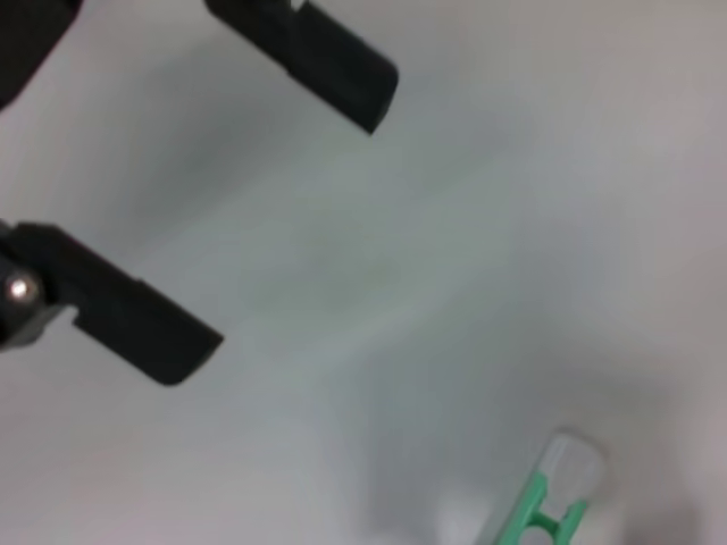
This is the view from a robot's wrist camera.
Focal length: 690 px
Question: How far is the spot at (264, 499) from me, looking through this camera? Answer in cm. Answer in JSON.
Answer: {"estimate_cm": 20.1}

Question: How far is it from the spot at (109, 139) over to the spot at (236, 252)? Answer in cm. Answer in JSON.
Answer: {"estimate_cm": 5.6}

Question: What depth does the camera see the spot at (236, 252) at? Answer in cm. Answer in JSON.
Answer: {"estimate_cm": 20.9}

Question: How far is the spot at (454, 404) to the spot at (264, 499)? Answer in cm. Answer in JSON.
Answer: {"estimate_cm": 6.2}

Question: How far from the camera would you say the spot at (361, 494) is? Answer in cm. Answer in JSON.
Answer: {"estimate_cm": 19.7}

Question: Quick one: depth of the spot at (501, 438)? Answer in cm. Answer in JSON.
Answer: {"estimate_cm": 19.2}

